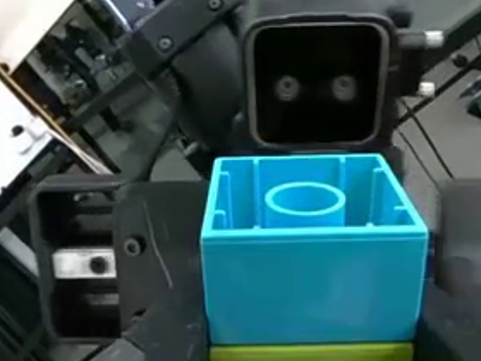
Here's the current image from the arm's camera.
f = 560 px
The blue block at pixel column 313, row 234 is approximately 33 millimeters in width.
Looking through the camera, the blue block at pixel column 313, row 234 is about 79 millimeters away.
